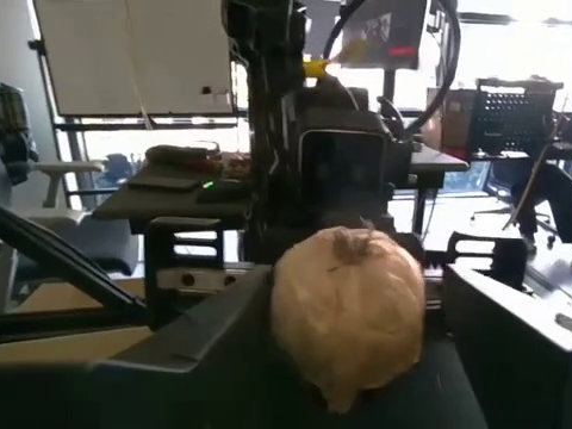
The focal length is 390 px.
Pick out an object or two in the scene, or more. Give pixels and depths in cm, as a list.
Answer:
- bulb (348, 311): 9.3 cm

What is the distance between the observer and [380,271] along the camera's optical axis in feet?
0.315

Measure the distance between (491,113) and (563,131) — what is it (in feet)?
2.257

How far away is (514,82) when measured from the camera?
2.064 m

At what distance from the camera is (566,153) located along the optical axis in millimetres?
2164

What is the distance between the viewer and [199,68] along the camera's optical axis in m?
2.739

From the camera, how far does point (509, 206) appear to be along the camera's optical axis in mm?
2941

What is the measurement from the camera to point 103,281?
0.469m

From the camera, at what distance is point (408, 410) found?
1.229 ft

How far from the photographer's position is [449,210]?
3.361 metres

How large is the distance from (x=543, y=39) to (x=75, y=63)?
143.13 inches

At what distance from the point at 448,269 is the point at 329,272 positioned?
32mm

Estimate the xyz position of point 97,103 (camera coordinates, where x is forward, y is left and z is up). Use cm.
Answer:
(280.8, 128.9, 76.8)

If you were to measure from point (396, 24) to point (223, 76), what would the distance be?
6.886ft

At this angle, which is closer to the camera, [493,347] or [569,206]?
[493,347]

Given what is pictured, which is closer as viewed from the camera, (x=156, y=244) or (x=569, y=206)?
(x=156, y=244)

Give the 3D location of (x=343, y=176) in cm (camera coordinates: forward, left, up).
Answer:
(19.6, -3.0, 1.9)

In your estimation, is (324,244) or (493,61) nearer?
(324,244)
